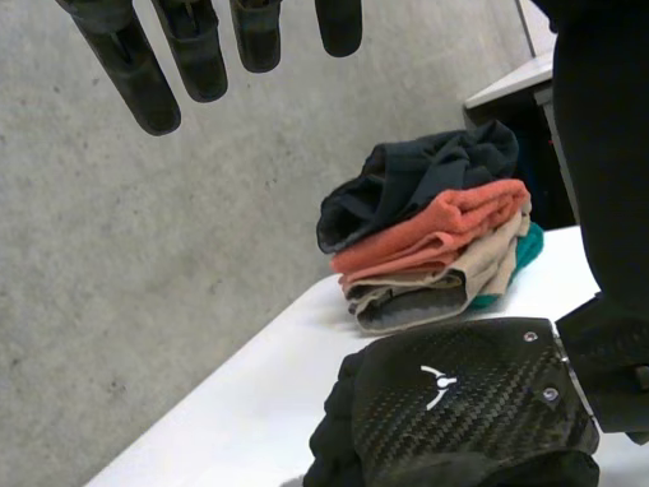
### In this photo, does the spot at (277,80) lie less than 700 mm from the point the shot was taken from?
Nope

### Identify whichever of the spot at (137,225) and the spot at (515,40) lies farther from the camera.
spot at (515,40)

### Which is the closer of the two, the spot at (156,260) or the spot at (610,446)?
spot at (610,446)

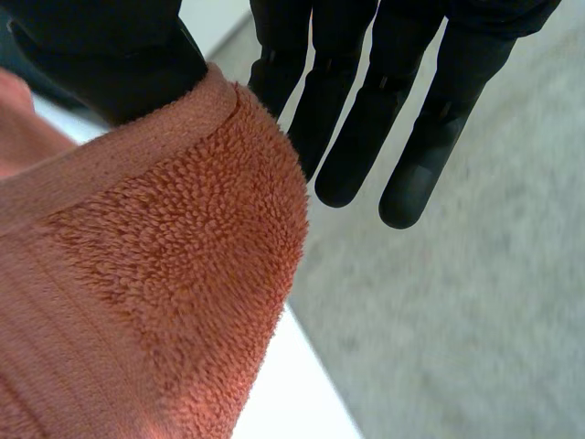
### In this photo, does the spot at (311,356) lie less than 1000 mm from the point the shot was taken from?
Yep

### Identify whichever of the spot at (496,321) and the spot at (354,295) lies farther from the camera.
spot at (354,295)

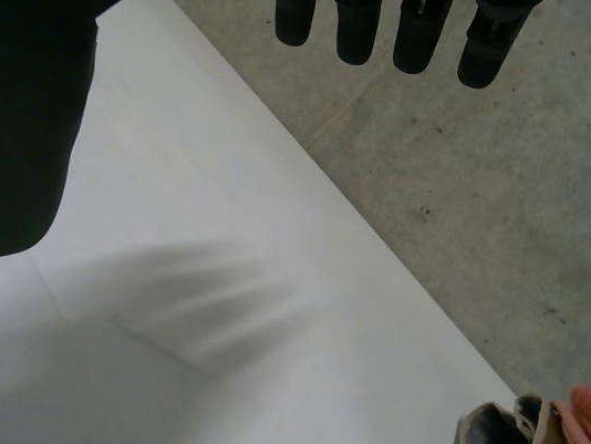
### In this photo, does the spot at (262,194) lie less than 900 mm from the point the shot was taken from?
Yep

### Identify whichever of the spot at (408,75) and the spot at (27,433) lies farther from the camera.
spot at (408,75)

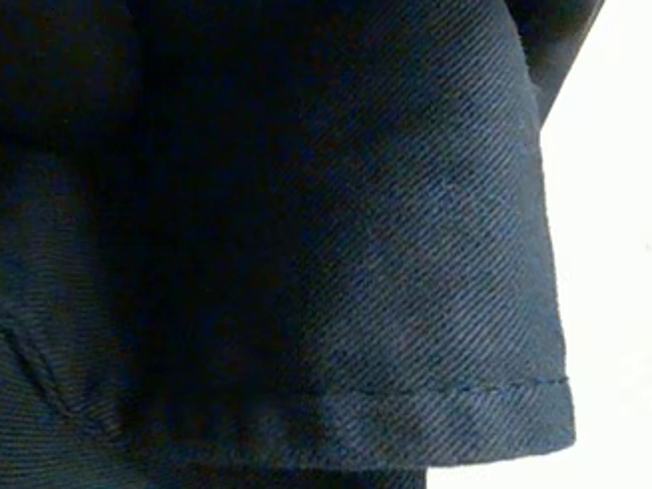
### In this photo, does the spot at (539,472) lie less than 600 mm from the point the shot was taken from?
Yep

